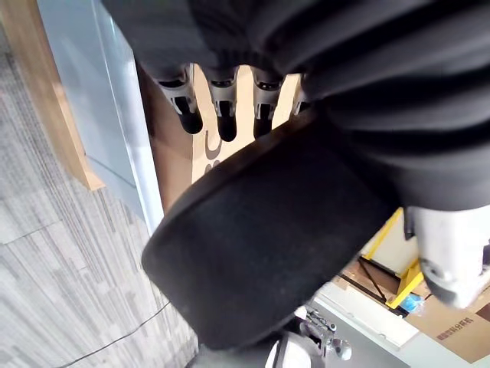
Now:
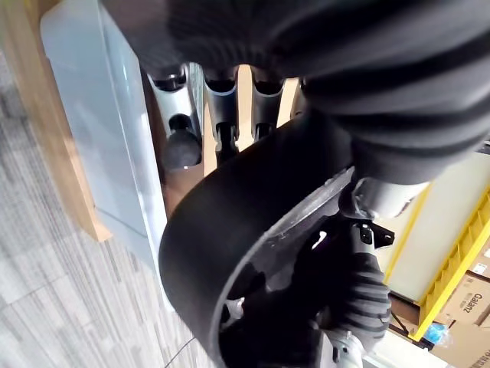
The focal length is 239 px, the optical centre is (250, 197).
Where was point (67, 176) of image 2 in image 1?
[57, 121]
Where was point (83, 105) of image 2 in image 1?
[68, 41]
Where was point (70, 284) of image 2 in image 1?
[65, 230]
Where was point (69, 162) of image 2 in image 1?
[58, 107]
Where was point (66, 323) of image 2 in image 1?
[62, 266]
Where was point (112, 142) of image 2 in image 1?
[99, 85]
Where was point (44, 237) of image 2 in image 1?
[37, 182]
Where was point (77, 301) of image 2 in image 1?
[72, 247]
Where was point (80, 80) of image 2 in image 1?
[64, 12]
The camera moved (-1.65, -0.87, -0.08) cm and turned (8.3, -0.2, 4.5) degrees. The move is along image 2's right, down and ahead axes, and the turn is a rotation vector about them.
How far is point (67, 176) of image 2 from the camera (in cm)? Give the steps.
Same point in image 1: (57, 121)
Lens distortion: small
With the camera's turn undone = (57, 121) rotated by (-8.3, 0.2, -4.5) degrees = (60, 172)
Disparity in x = 60 - 67 = -7 px, too small to triangulate
Depth by eye ≈ 54.7 cm
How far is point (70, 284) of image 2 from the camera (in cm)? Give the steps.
Same point in image 1: (65, 230)
Lens distortion: small
With the camera's turn undone = (65, 230) rotated by (-8.3, 0.2, -4.5) degrees = (64, 281)
Disparity in x = 64 - 70 = -6 px, too small to triangulate
Depth by eye ≈ 75.0 cm
